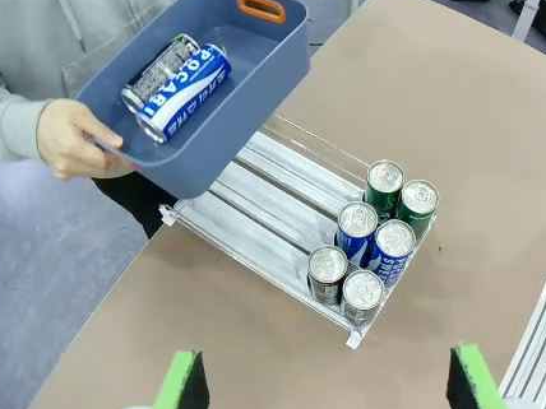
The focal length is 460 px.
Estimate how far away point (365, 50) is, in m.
0.921
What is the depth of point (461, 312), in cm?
68.2
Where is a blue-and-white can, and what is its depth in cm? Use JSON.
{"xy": [393, 249], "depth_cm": 57.5}
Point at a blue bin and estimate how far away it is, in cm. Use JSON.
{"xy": [257, 26], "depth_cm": 59.6}
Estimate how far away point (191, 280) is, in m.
0.700
